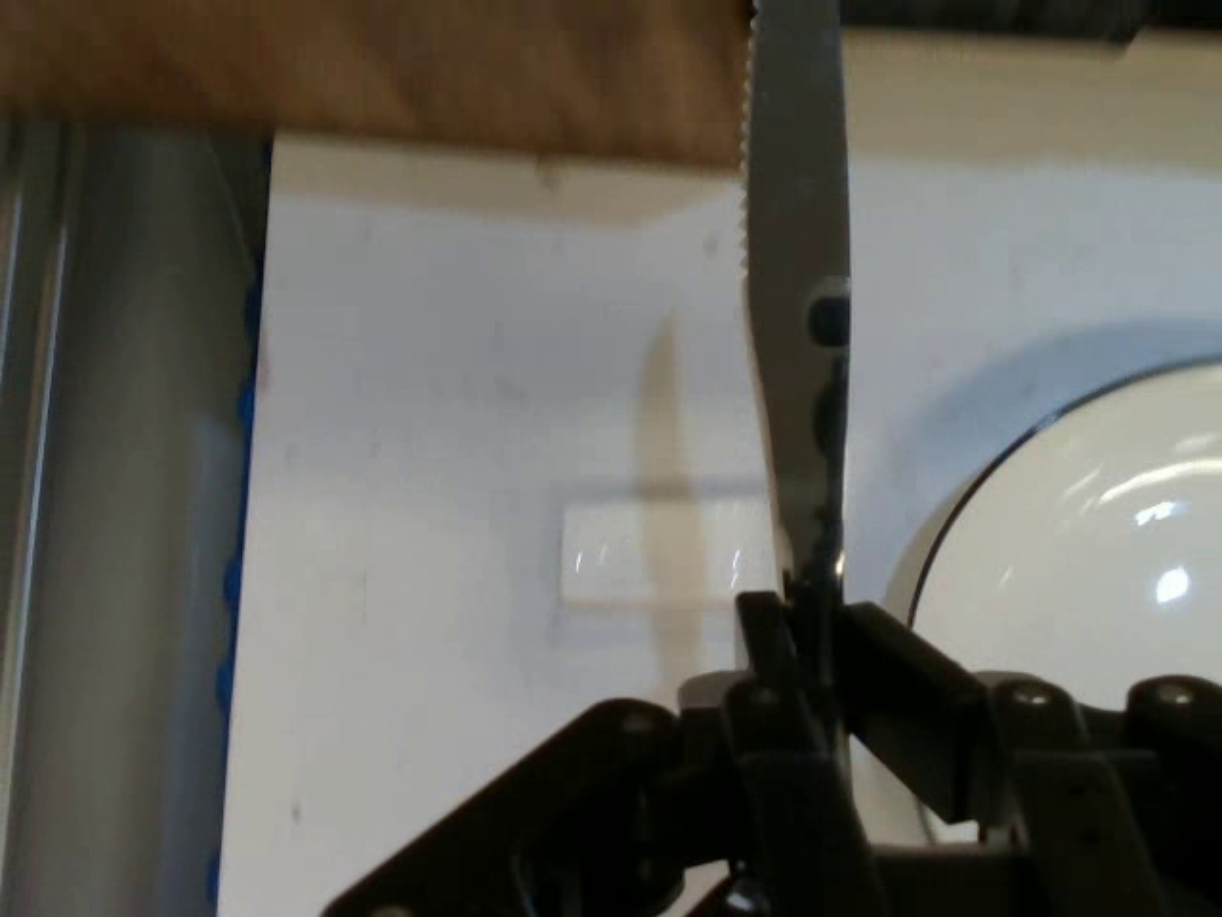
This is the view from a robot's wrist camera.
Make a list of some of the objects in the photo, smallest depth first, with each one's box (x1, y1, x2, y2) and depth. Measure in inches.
brown wooden board: [0, 0, 747, 168], 13.1 in
white plate: [913, 363, 1222, 709], 13.2 in

